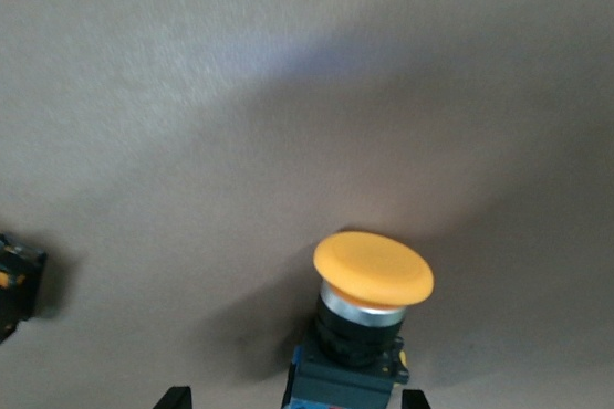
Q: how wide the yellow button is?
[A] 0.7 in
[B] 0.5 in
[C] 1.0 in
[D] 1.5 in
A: [D] 1.5 in
